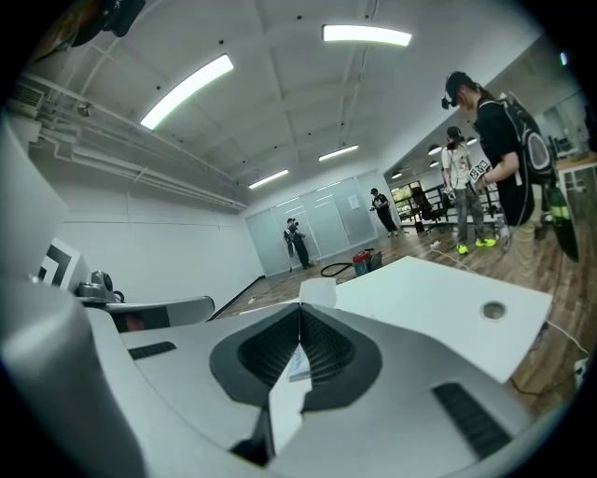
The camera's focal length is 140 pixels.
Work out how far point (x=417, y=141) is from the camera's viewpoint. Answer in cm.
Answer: 231 cm
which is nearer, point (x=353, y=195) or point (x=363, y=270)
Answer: point (x=363, y=270)
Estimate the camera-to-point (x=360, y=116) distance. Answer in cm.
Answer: 301 cm
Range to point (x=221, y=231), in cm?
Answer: 366 cm
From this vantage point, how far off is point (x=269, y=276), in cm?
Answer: 476 cm
